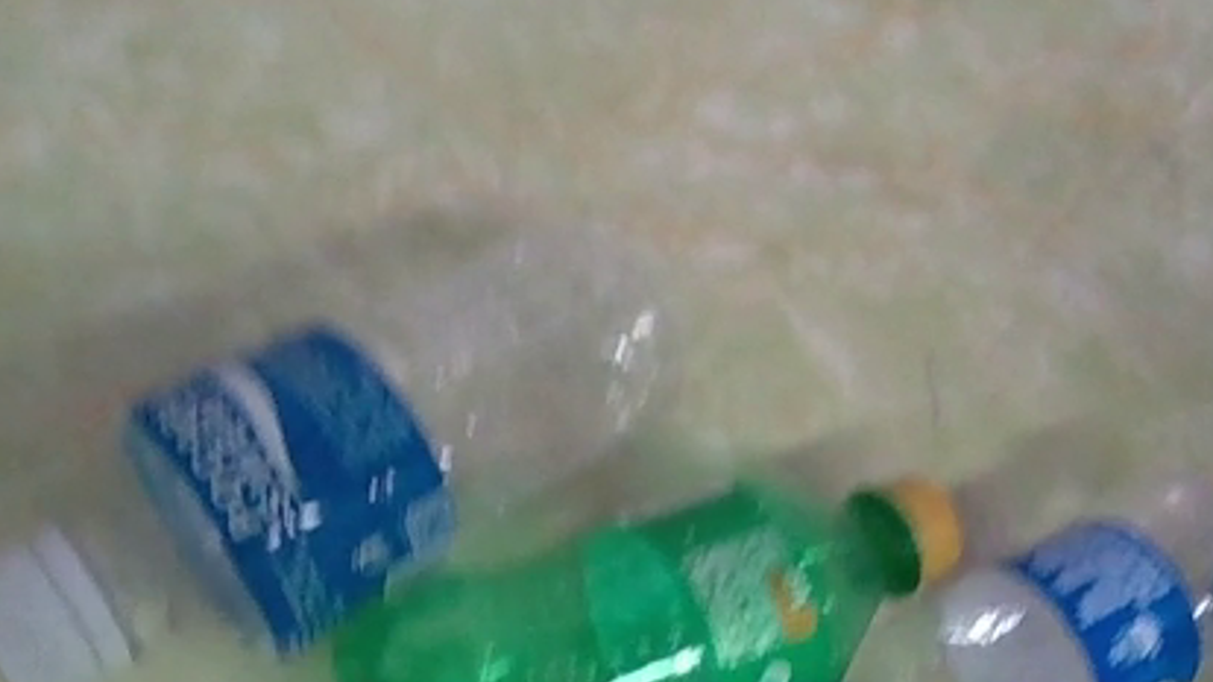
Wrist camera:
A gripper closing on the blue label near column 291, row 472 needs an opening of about 51 millimetres.
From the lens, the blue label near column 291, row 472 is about 227 millimetres away.
